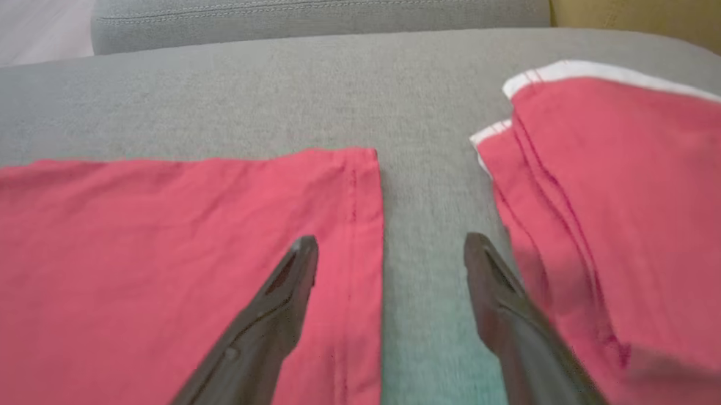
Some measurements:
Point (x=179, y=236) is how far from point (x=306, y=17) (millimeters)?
Roughly 305 millimetres.
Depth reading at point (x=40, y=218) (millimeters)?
Roughly 180 millimetres.
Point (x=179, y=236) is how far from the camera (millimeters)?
Roughly 166 millimetres.
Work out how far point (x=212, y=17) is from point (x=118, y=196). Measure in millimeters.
Roughly 295 millimetres.
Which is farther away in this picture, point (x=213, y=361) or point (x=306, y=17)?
Point (x=306, y=17).
